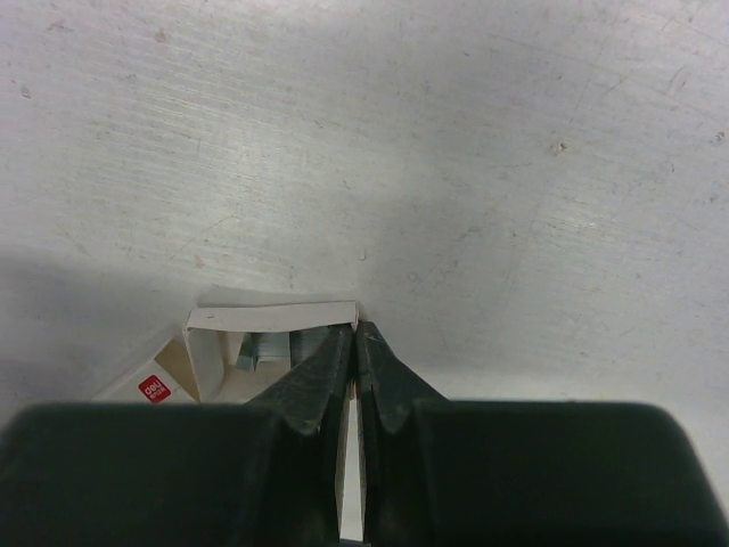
**What's the camera depth reading for pixel (702, 425)? Tell me briefly.**
The depth of pixel (702, 425) is 6.8 inches.

**Which is farther away in this picture, pixel (215, 336) or pixel (526, 115)? Answer in a sentence.**
From the camera's viewpoint, the farther of pixel (215, 336) and pixel (526, 115) is pixel (215, 336).

**What's the depth of pixel (533, 228) in this frame? Tell me briefly.**
Looking through the camera, pixel (533, 228) is about 5.2 inches away.

**How far away from the viewer does pixel (625, 98) sit? Answer in a sentence.**
Relative to the camera, pixel (625, 98) sits at a depth of 4.5 inches.

**Does pixel (560, 45) lie beyond 2 inches of the camera? Write 1 for yes and 0 for no.**
1

**Pixel (174, 221) — depth? Answer in a sentence.**
Seen from the camera, pixel (174, 221) lies at a depth of 5.2 inches.

**how far away is pixel (215, 336) from pixel (625, 98)
Tell me briefly.**
distance from pixel (625, 98) to pixel (215, 336) is roughly 5.5 inches

